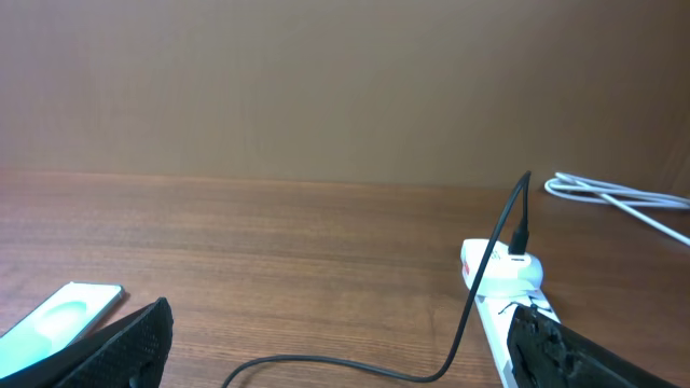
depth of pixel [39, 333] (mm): 313
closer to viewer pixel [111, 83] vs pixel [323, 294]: pixel [323, 294]
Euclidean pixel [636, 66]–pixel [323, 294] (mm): 569
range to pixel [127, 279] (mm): 393
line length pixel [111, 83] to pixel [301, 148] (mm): 344
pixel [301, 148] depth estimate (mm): 620
